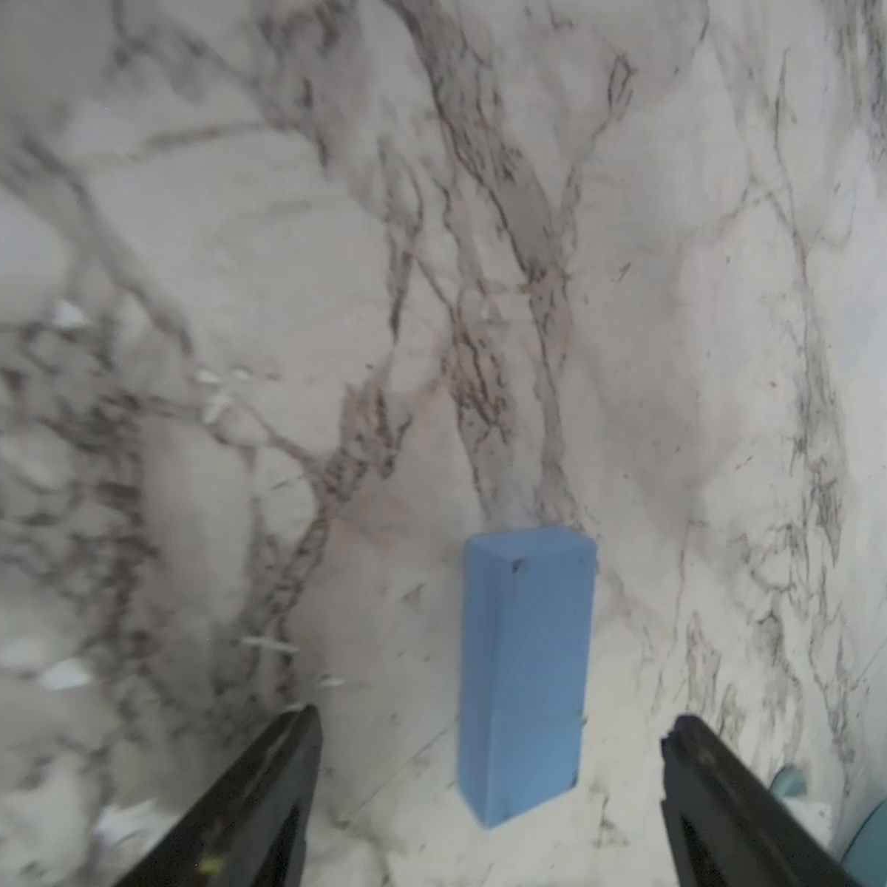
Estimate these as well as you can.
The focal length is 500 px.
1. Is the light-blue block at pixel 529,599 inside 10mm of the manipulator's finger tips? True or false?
False.
